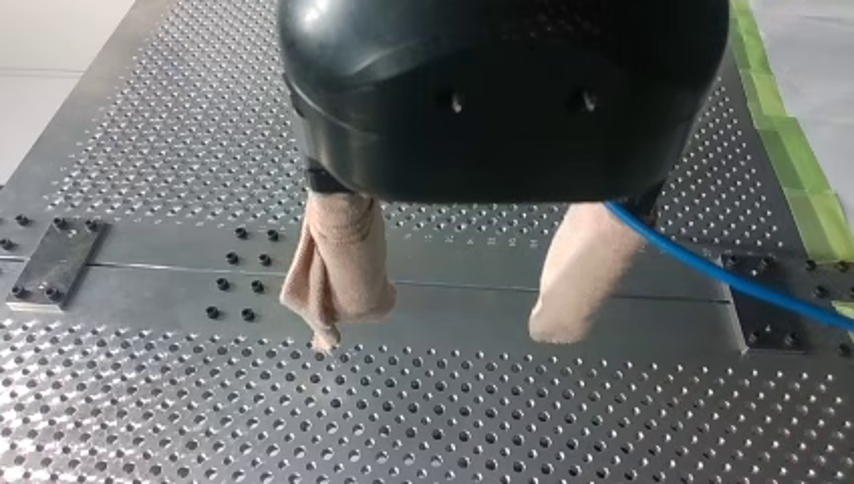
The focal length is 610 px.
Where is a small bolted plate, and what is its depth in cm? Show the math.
Position in the image: (43, 287)
Edges: (31, 308), (83, 222)
Apparent size = √((83 − 31)² + (308 − 222)²) = 100 px
True size ≈ 9.5 cm
Distance = focal length × true size ÷ apparent size = 610 × 9.5 ÷ 100 = 58.0 cm
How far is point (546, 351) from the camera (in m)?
0.502
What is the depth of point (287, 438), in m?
0.455
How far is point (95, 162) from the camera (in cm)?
64.0
